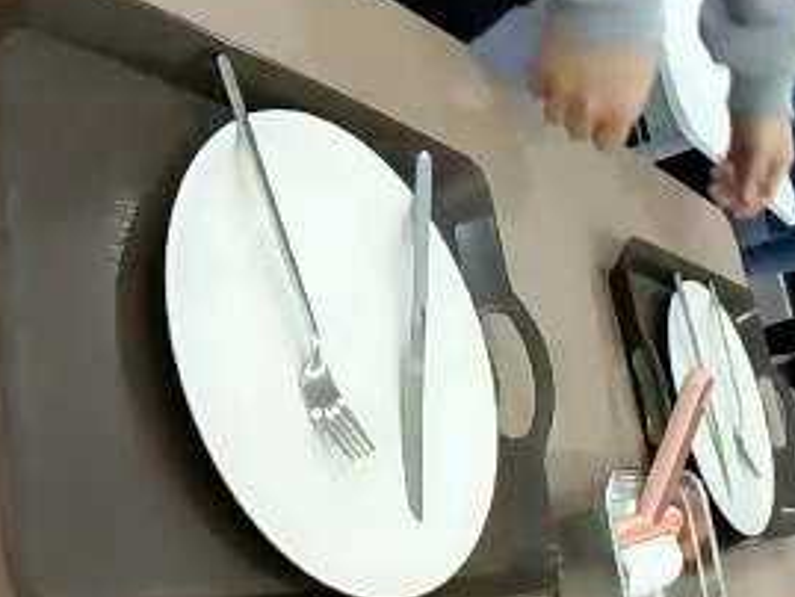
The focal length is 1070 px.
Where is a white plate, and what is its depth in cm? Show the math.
Position in the image: (746, 495)
Opposite edges: (687, 281), (755, 532)
Size in pixels = √((755 - 687)² + (532 - 281)²) = 260 px
Actual size ≈ 25.7 cm
Distance from the camera = focal length · actual size / size in pixels = 1070 · 25.7 / 260 = 105.8 cm
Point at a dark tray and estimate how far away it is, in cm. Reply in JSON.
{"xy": [122, 524], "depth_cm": 41.1}
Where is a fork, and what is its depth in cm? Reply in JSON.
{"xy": [332, 415], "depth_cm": 52.0}
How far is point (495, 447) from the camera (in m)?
0.630
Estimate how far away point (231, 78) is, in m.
0.497
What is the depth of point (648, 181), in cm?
107.7
